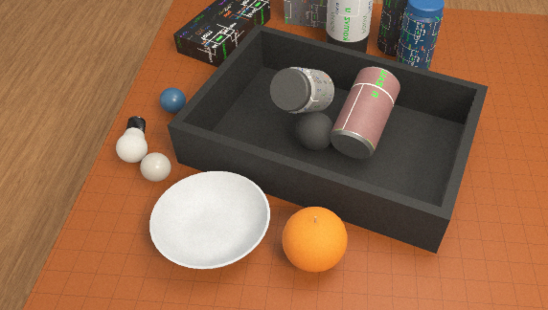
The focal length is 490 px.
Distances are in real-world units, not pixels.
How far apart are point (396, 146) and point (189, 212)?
1.030 ft

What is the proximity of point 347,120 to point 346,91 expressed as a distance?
16.1 cm

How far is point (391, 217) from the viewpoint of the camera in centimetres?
58.5

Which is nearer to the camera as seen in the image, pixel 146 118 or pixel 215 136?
pixel 215 136

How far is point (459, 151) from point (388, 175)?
0.359ft

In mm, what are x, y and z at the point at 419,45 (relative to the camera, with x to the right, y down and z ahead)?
(233, -176, 770)

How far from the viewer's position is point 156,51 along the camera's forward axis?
2.945ft

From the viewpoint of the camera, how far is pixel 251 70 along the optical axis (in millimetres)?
817

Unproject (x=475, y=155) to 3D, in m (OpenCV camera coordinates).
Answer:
(0.301, 0.000, 0.704)

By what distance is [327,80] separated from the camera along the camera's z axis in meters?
0.69

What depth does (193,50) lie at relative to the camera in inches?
34.03

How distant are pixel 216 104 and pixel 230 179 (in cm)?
14.3

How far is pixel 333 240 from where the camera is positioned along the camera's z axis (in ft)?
1.79

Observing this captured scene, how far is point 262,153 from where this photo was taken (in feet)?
2.04

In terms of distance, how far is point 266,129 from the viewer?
2.466 ft
